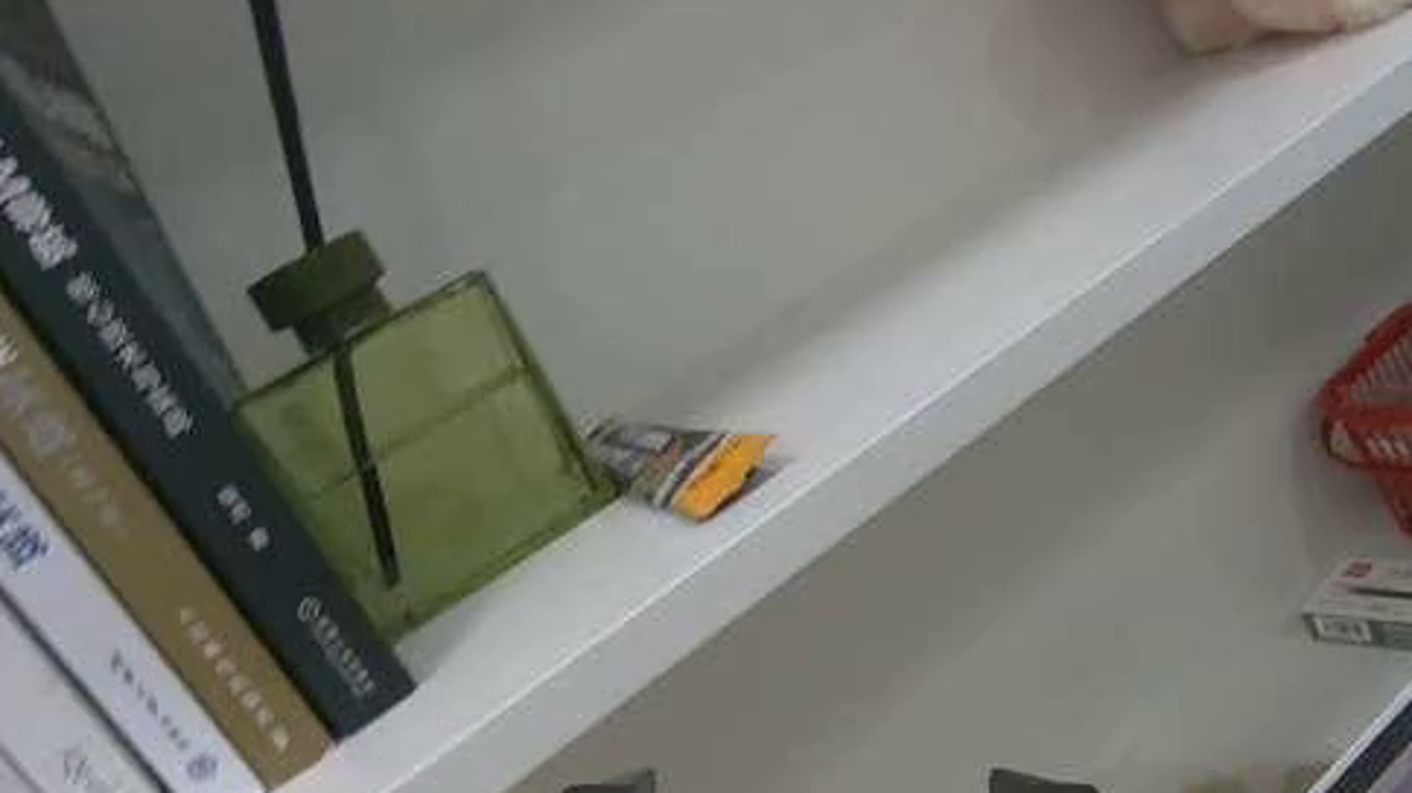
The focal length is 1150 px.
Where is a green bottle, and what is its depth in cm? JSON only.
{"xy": [424, 447], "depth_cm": 36.3}
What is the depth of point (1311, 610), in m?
0.707
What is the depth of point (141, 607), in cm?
27.6
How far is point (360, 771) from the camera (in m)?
0.278
